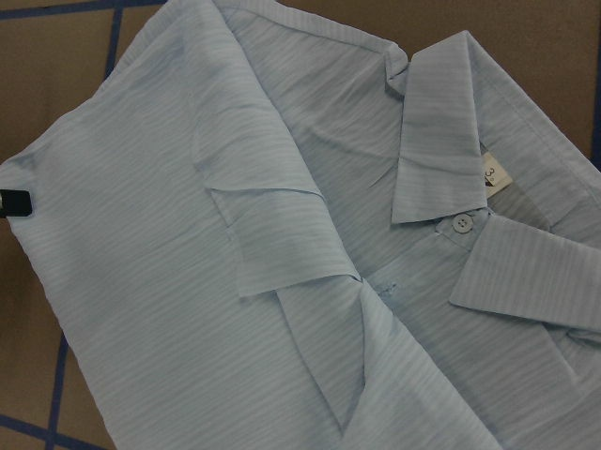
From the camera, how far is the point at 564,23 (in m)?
0.282

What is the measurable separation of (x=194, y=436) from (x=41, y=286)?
0.640 ft

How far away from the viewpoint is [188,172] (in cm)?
35.2

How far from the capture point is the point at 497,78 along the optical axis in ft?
0.957

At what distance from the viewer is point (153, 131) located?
14.43 inches

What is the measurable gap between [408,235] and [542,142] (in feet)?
0.341

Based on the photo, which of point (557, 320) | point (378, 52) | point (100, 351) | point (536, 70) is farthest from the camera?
point (100, 351)

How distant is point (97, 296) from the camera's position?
36.4cm

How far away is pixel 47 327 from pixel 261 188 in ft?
0.759

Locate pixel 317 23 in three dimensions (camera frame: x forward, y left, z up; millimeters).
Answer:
(331, -12, 153)

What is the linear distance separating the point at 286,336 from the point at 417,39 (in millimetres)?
234

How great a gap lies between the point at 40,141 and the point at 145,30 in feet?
0.463

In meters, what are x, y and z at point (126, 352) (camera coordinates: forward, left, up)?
(0.346, 0.140, -0.103)

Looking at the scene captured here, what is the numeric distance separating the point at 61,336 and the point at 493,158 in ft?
1.223

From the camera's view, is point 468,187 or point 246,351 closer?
point 468,187

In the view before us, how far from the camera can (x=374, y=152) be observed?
1.012ft

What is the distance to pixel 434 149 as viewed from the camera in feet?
0.979

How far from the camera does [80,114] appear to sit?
15.32 inches

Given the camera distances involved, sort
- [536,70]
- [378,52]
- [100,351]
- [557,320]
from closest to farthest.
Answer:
1. [557,320]
2. [536,70]
3. [378,52]
4. [100,351]

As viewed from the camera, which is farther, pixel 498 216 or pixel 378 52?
pixel 378 52

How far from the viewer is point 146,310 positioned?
348 mm

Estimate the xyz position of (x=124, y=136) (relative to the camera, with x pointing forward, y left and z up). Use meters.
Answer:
(0.374, 0.153, 0.075)

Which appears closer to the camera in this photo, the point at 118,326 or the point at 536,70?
the point at 536,70
